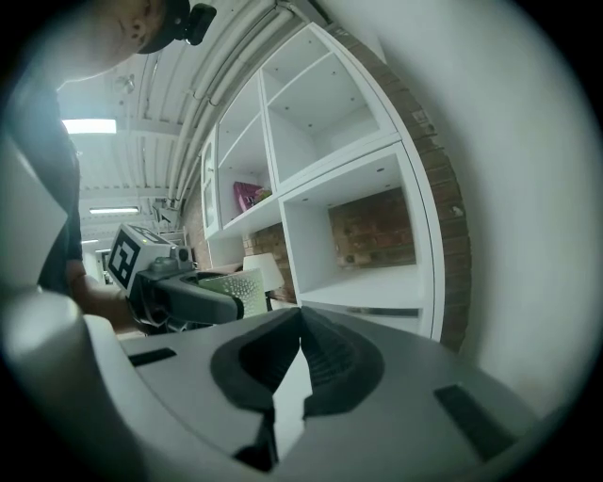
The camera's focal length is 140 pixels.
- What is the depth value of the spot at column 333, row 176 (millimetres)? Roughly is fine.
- ~250 mm
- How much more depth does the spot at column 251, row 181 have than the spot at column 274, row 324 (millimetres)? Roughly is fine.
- ~666 mm
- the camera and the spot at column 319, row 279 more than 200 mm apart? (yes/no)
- yes
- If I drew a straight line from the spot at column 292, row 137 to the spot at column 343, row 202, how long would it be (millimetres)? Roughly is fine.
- ~276 mm
